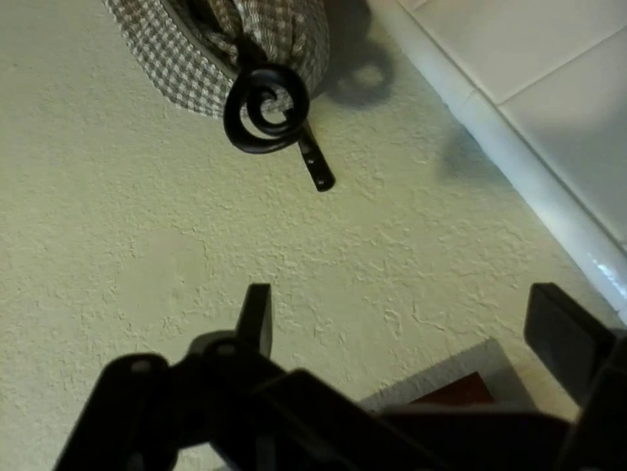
(1) How much is the distance from the point at [390, 70] to the black curled hook at [266, 108] (cm)? Format: JSON
Solution: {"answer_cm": 13.1}
(2) What depth does the camera see the black curled hook at [266, 108] at (cm)? Format: JSON
Solution: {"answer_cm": 27.5}
(3) Calculate the distance from the point at [356, 187] to the point at [545, 222]. Report lengths in cm. Format: JSON
Solution: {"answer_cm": 12.1}
(4) I'm trying to tell which is farther from the camera, the point at [48, 400] or the point at [57, 71]. Format: JSON
Solution: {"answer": "point at [57, 71]"}
(5) what is distance of the point at [128, 255] to the camera
Report lengths in cm. Format: JSON
Solution: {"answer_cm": 39.6}
(6) How far into the scene is the point at [545, 222], counting from the camera (cm)? Format: JSON
Solution: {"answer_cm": 27.4}
(7) Find the distance between the point at [356, 187] and the camera. Report lengths in cm. Format: JSON
Solution: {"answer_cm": 33.4}
